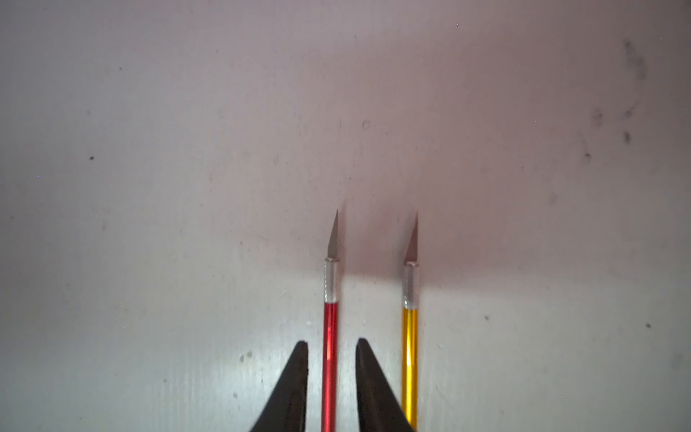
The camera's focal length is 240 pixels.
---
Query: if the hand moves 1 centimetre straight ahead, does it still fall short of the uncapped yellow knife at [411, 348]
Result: Yes.
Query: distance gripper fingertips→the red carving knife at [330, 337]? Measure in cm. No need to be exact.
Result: 4
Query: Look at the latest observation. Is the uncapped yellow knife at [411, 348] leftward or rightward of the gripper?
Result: right
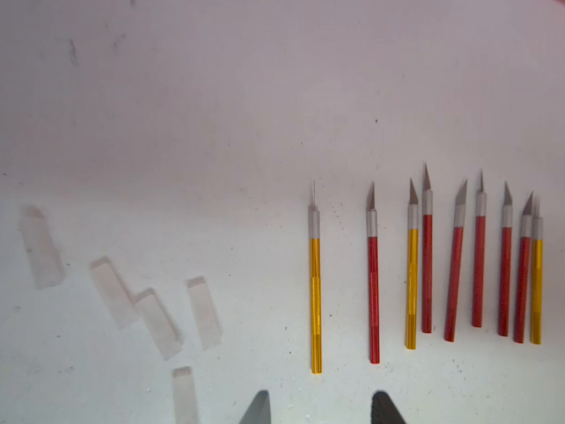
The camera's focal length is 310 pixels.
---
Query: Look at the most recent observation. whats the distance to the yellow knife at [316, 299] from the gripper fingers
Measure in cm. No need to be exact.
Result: 14
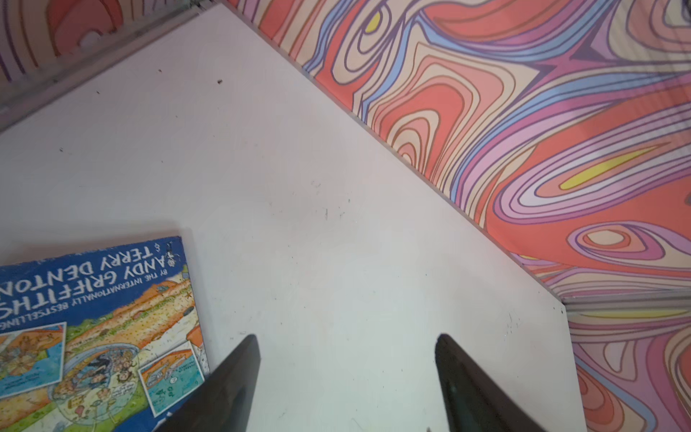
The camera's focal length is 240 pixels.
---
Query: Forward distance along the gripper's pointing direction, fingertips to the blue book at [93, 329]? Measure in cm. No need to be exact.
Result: 7
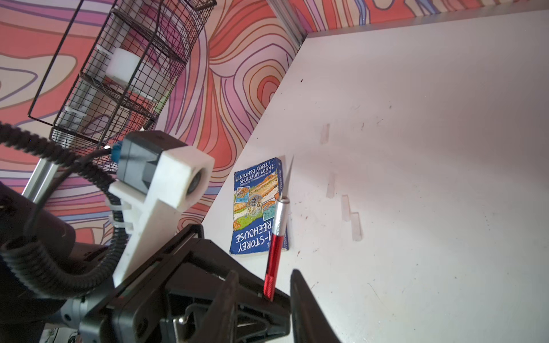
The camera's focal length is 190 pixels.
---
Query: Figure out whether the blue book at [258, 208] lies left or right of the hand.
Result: left
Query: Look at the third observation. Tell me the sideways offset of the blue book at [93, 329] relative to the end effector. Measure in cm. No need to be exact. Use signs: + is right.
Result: -20
